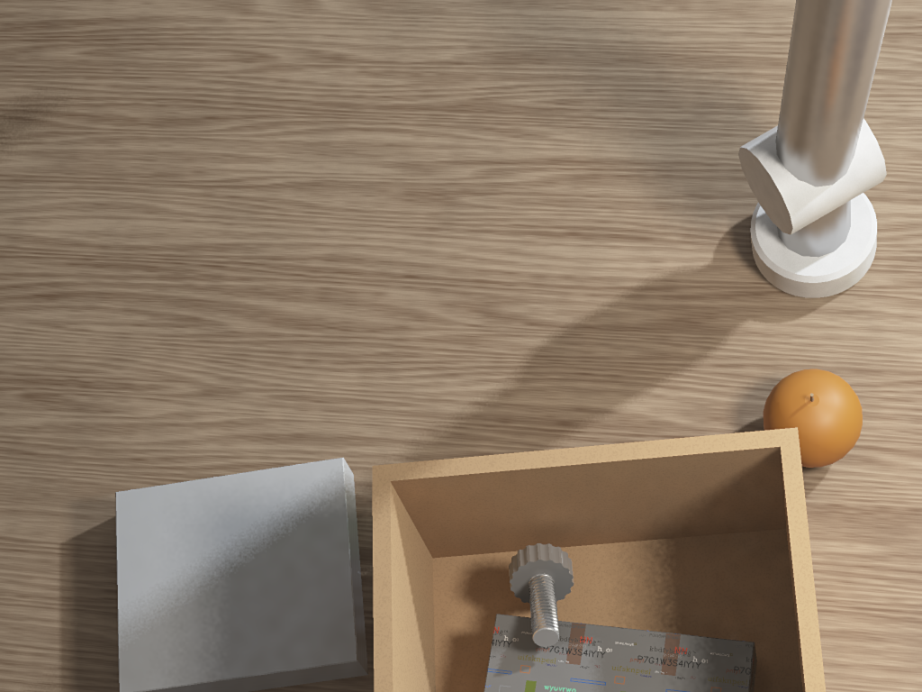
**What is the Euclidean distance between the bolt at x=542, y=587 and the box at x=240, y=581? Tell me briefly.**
approx 0.24 m

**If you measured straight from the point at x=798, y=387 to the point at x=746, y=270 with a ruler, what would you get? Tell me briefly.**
Around 0.16 m, point to point.

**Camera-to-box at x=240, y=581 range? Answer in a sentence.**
The camera is 1.56 m from the box at x=240, y=581.

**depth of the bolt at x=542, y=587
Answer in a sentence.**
The camera is 1.49 m from the bolt at x=542, y=587.

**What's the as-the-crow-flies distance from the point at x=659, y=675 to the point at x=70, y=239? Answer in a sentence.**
It comes to 0.66 m.

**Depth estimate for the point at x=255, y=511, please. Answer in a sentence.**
That's 1.58 m.

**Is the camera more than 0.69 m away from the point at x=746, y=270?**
yes

